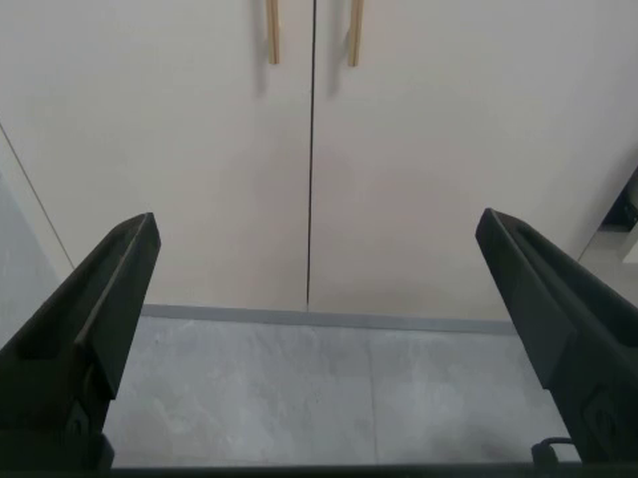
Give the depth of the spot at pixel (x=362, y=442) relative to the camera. 70.2 centimeters
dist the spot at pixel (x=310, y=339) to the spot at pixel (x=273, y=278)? 20.5 centimeters
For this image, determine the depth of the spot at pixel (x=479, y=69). 47.4 centimeters
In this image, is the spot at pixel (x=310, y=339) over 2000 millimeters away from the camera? no
